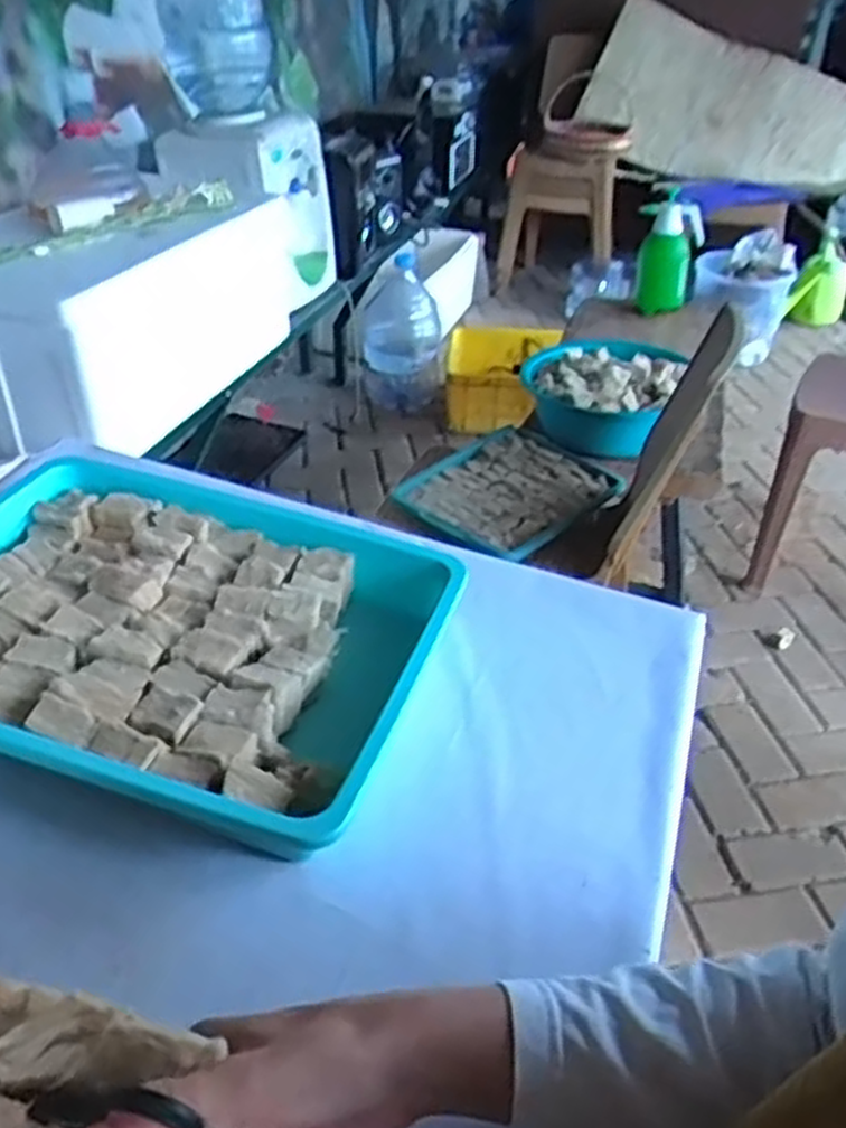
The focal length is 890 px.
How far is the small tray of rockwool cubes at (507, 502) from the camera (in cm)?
155.9
